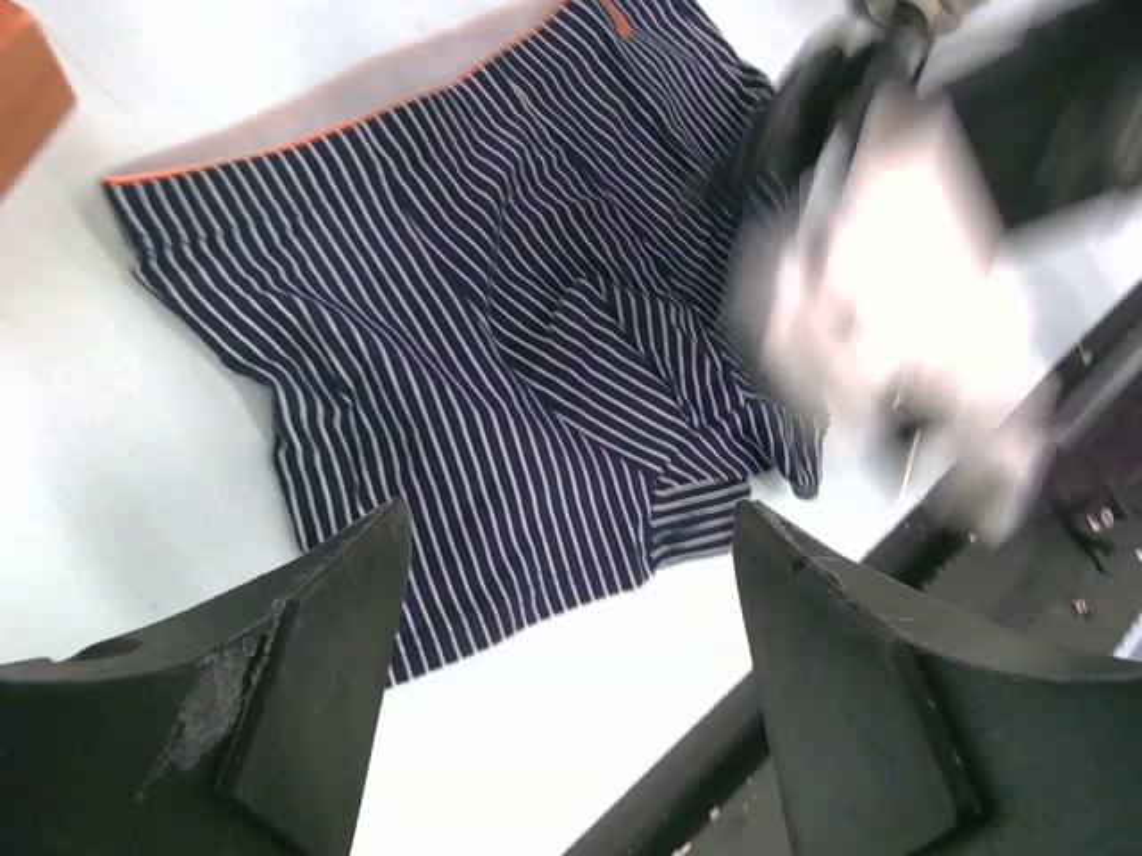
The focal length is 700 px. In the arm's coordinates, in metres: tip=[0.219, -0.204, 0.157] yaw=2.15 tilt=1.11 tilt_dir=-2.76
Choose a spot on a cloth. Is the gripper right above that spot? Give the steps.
Cloth: at (466, 280)
Going straight down, the gripper lands at: (447, 542)
Offset right in the image ≈ 0.005 m
Offset up in the image ≈ 0.112 m
Image right, in the arm's axes = (cos(yaw), sin(yaw)) = (cos(2.15), sin(2.15)) = (-0.547, 0.837)
Image up, in the arm's axes = (-sin(yaw), cos(yaw)) = (-0.837, -0.547)
Move = offset right * image right + offset up * image up = 0.005 * (-0.547, 0.837) + 0.112 * (-0.837, -0.547) = (-0.096, -0.057) m
New position = tip + move = (0.219, -0.204) + (-0.096, -0.057) = (0.123, -0.261) m
Distance to move = sqrt((-0.096)^2 + (-0.057)^2) = 0.112 m
Lined up (within 0.02 m)? 0.112 >= 0.02, so no
